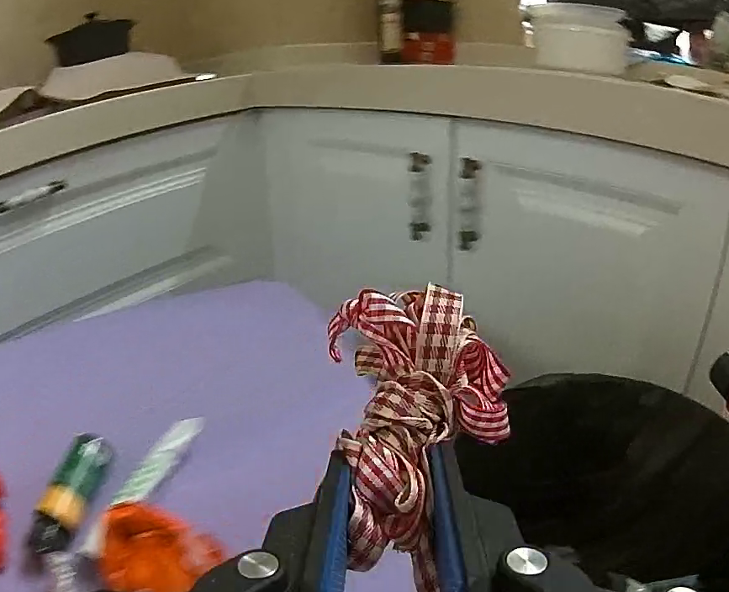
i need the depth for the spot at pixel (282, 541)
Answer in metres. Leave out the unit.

0.085

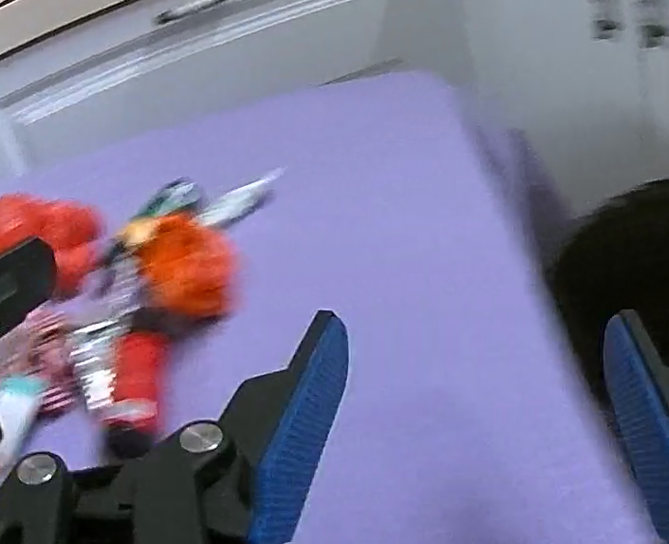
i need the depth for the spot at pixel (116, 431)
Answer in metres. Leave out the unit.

0.183

